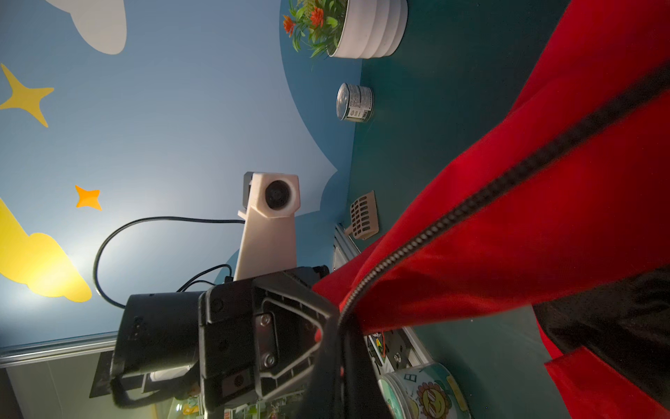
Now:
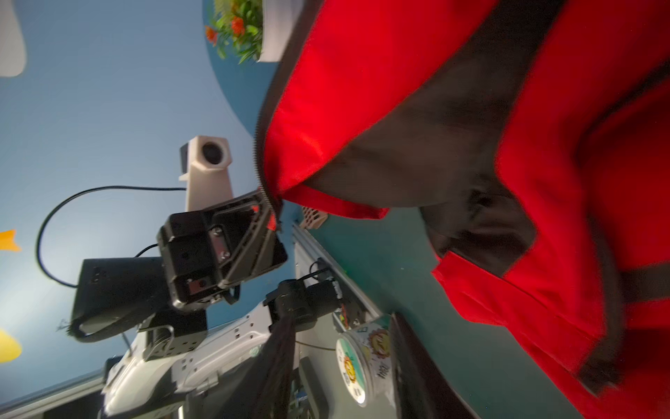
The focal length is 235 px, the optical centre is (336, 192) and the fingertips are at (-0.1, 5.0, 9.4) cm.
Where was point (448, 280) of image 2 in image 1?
[576, 387]
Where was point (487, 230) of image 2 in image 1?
[661, 338]
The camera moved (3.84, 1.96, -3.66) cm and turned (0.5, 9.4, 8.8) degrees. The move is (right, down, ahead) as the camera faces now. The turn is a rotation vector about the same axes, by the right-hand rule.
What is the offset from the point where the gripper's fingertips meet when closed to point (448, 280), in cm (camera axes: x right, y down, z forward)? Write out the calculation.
In image 1: (576, 387)
Lens distortion: small
With the camera's turn undone = (576, 387) rotated by (-0.5, -9.4, -8.8) degrees = (531, 331)
Parallax in x = 531 - 448 = 83 px
Pixels from centre = 531 - 336 = 195 px
Depth = (focal length · move right - pixels from centre · move ahead) / parallax = (235 · 3.84 - 195 · (-3.66)) / 83 = (902.4 - (-713.7)) / 83 = 1616.1 / 83 = 19.5 cm
Right of the camera ≈ 9.3 cm
Down from the camera ≈ 6.9 cm
Offset = (right, down, depth) - fingertips = (9.3, 6.9, 19.5) - (-0.1, 5.0, 9.4) = (9.4, 1.9, 10.1) cm
Between the fingers? no
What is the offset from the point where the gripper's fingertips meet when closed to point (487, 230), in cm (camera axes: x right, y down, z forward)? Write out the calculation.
In image 1: (661, 338)
Lens distortion: small
With the camera's turn undone = (661, 338) rotated by (-0.5, -9.4, -8.8) degrees = (584, 274)
Parallax in x = 584 - 487 = 97 px
Pixels from centre = 584 - 336 = 248 px
Depth = (focal length · move right - pixels from centre · move ahead) / parallax = (235 · 3.84 - 248 · (-3.66)) / 97 = (902.4 - (-907.68)) / 97 = 1810.08 / 97 = 18.7 cm
Right of the camera = (x - centre x) · depth / focal length = (487 - 336) · 18.7 / 235 = 12.0 cm
Down from the camera = (y - centre y) · depth / focal length = (230 - 192) · 18.7 / 235 = 3.0 cm
Offset = (right, down, depth) - fingertips = (12.0, 3.0, 18.7) - (-0.1, 5.0, 9.4) = (12.1, -2.0, 9.3) cm
Between the fingers? no
